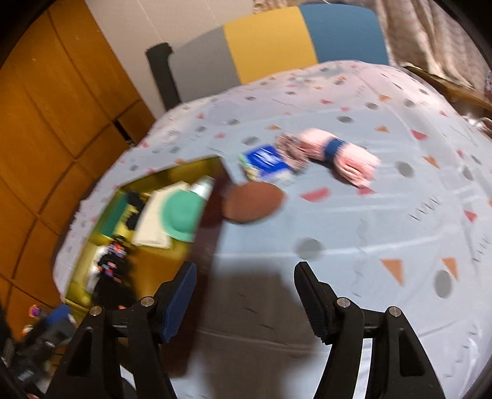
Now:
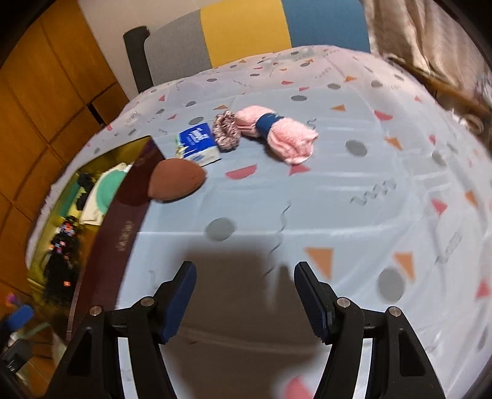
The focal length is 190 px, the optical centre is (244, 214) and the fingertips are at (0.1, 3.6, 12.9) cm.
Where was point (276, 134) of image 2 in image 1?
[344, 159]
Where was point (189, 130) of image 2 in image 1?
[254, 152]
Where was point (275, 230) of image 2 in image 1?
[356, 247]
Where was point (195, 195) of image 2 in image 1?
[275, 217]
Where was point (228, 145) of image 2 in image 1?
[297, 167]
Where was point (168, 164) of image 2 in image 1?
[254, 188]
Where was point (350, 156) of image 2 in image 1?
[401, 177]
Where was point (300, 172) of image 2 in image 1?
[368, 194]
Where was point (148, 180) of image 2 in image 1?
[221, 201]
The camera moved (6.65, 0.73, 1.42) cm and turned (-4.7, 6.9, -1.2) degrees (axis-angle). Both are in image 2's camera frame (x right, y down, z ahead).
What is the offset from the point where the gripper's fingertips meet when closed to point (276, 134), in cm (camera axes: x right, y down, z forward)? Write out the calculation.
Same point in image 1: (344, 159)
Lens distortion: too large to triangulate
Depth by eye ≈ 20.2 cm
Right of the camera ≈ 3.6 cm
Down from the camera ≈ -9.1 cm
From the fingertips = (right, down, depth) - fingertips = (3.6, -9.1, 20.2) - (0.1, 3.6, 12.9) = (3.5, -12.7, 7.3) cm
Between the fingers? no
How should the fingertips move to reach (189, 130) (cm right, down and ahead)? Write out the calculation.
Same point in image 1: (254, 152)
Lens distortion: too large to triangulate
Depth by eye ≈ 25.2 cm
Right of the camera ≈ -8.1 cm
Down from the camera ≈ -12.3 cm
From the fingertips = (right, down, depth) - fingertips = (-8.1, -12.3, 25.2) - (0.1, 3.6, 12.9) = (-8.2, -15.9, 12.3) cm
Between the fingers? no
